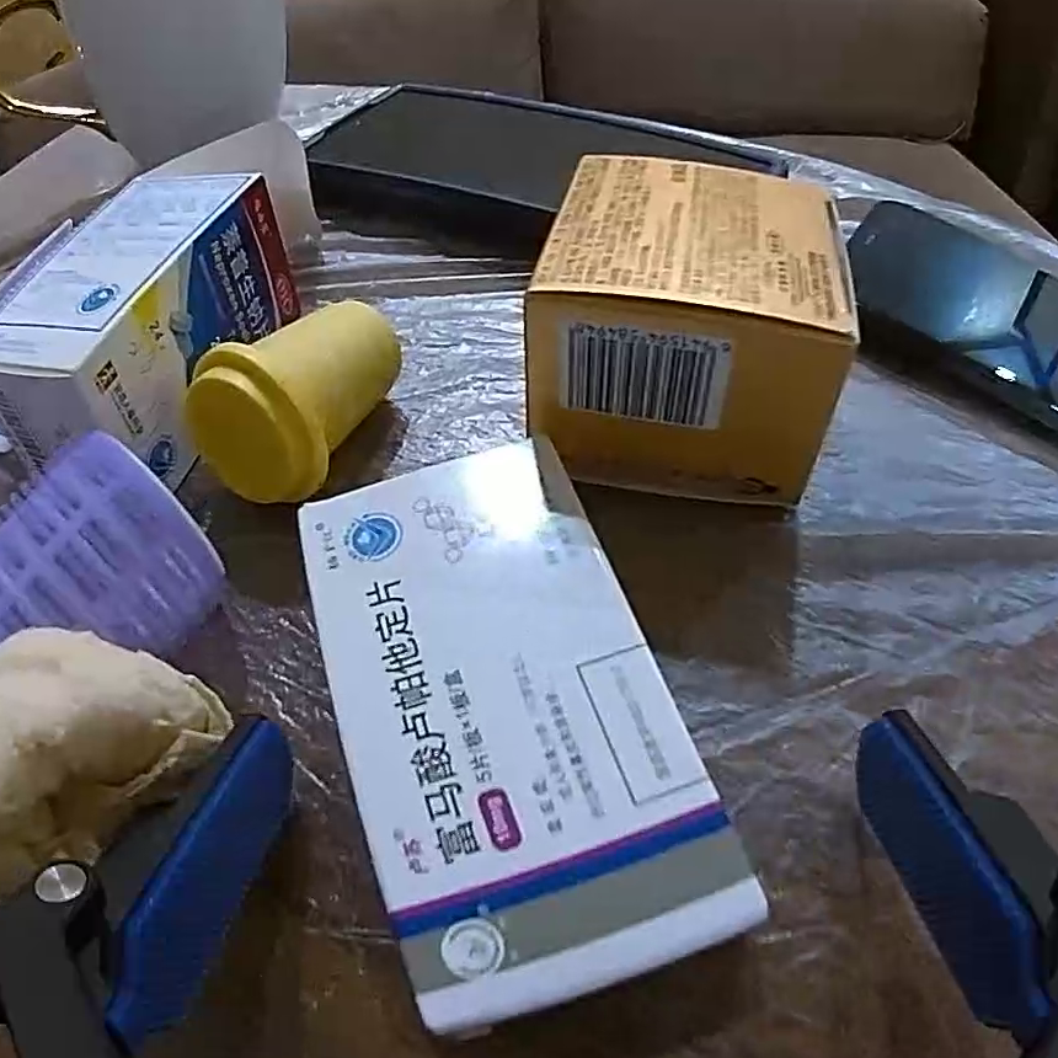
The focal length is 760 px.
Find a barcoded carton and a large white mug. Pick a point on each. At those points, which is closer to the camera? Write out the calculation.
Barcoded carton: at (688, 294), depth ≈ 11.9 cm
Large white mug: at (169, 0), depth ≈ 18.2 cm
Depths: 11.9 < 18.2
Closer to the camera: barcoded carton
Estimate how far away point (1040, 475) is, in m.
0.159
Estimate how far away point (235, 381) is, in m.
0.129
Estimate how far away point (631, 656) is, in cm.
11.4
